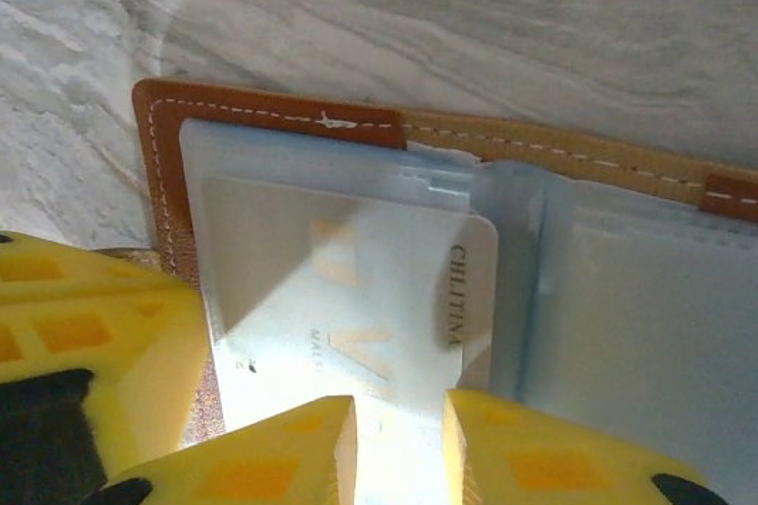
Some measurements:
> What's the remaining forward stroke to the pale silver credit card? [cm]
1.2 centimetres
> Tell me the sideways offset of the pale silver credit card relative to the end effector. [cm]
1.1 centimetres to the left
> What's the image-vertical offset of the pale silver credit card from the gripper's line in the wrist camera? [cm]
1.7 centimetres up
